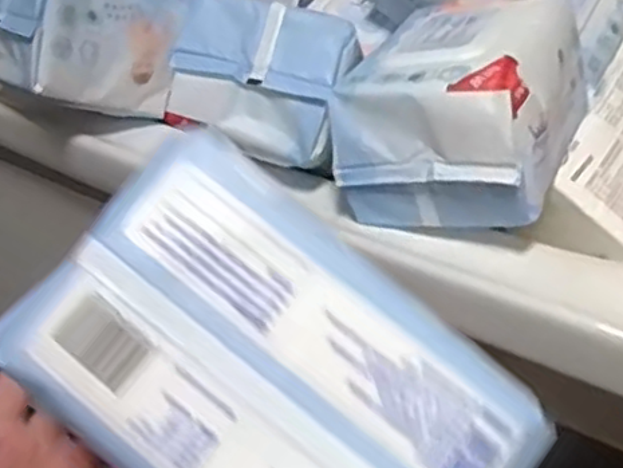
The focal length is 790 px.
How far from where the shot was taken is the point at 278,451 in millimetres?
257

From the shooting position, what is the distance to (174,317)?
0.857ft

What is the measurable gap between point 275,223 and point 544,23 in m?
0.27

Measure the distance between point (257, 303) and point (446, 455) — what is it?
77 mm

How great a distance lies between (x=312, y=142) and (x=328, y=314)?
0.21 metres

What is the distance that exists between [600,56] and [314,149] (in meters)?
0.23

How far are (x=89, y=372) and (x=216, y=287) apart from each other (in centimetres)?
4.9

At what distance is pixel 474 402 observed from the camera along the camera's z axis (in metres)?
0.27

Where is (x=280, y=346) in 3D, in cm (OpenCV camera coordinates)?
(-1.1, 3.6, 26.5)

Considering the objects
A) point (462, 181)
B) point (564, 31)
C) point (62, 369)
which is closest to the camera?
point (62, 369)

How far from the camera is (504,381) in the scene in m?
0.27

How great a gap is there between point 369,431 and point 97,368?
0.294 ft

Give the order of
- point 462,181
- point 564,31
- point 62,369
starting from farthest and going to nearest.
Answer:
point 564,31
point 462,181
point 62,369

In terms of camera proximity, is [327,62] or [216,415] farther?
[327,62]

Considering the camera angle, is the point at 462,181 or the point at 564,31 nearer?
the point at 462,181

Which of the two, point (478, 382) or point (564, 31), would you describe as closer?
point (478, 382)

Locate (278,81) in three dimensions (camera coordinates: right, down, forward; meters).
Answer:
(-0.021, -0.090, 0.458)

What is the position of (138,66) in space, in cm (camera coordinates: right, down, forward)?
(-11.7, -11.3, 51.6)

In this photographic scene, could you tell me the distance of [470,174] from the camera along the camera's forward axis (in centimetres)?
41.2

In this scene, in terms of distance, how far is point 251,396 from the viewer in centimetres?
26.0

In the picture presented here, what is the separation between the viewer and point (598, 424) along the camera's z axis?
48.3 cm

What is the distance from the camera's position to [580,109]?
0.52m

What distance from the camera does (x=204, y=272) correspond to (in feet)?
0.87
